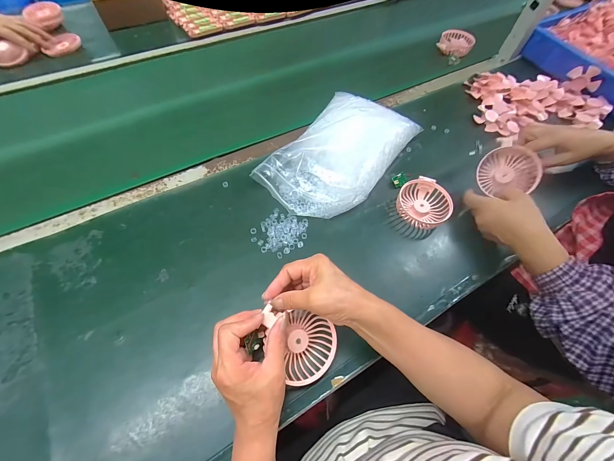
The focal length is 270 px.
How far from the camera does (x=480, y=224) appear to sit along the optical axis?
0.444m

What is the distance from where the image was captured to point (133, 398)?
316 mm

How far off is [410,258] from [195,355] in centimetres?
34.4

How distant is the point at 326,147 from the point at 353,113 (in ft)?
0.275

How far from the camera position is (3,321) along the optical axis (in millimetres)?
352

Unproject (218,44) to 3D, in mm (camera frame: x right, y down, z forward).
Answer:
(-241, -506, 730)

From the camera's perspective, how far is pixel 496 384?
0.294m

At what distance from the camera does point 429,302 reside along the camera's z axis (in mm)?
396

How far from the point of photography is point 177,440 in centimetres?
29.8

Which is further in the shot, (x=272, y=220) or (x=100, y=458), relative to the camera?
(x=272, y=220)

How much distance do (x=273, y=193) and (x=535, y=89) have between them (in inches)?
28.71

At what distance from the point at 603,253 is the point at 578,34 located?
62.2cm

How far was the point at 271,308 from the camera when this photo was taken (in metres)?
0.308

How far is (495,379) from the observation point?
301mm

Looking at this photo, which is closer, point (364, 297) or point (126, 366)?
point (364, 297)

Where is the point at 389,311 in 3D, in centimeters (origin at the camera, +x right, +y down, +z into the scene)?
(9.2, 8.9, 29.4)

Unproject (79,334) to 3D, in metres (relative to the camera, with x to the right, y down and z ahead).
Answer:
(-0.296, 0.134, 0.347)

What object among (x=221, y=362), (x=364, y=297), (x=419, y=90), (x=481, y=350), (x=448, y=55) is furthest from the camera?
(x=448, y=55)

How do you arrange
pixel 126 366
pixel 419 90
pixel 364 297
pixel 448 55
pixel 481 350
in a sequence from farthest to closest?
pixel 448 55 > pixel 419 90 > pixel 481 350 > pixel 126 366 > pixel 364 297

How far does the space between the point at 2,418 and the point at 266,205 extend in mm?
407

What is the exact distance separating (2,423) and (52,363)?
0.221 feet

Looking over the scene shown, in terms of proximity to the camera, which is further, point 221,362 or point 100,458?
point 100,458

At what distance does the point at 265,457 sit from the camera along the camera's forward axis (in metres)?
0.260
